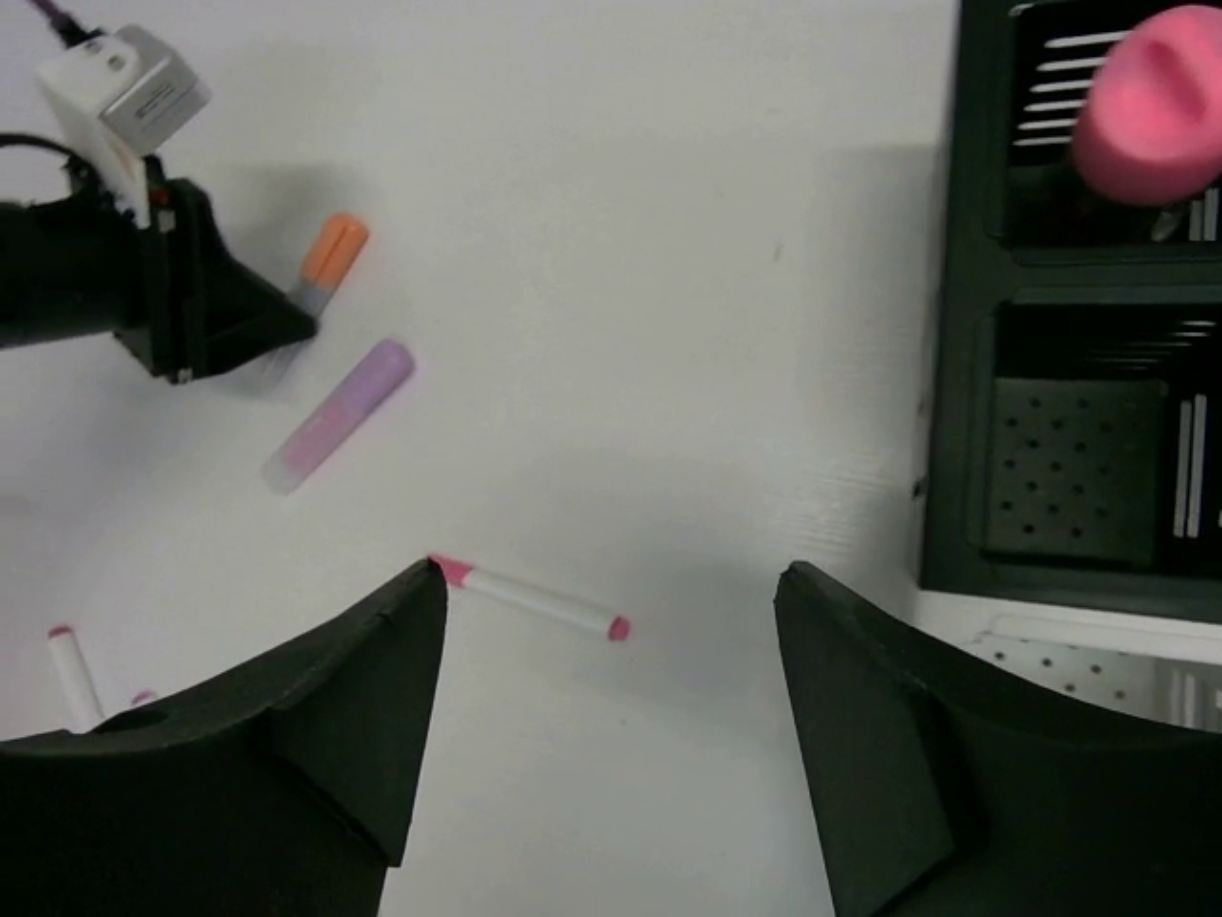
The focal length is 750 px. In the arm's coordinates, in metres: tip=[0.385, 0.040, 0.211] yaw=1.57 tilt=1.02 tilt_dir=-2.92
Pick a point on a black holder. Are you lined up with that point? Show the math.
Black holder: pixel (1070, 442)
Spot straight below the gripper: (774, 567)
Error right in the image ≈ 0.124 m
Error up in the image ≈ 0.049 m
Image right, in the arm's axes = (cos(yaw), sin(yaw)) = (cos(1.57), sin(1.57)) = (0.001, 1.000)
Image up, in the arm's axes = (-sin(yaw), cos(yaw)) = (-1.000, 0.001)
Move = error right × image right + error up × image up = 0.124 × (0.001, 1.000) + 0.049 × (-1.000, 0.001) = (-0.049, 0.124) m
New position = tip + move = (0.385, 0.040) + (-0.049, 0.124) = (0.336, 0.164) m
Length of the move = √((-0.049)² + 0.124²) = 0.133 m
Lined up (within 0.02 m)? 0.133 ≥ 0.02, so no
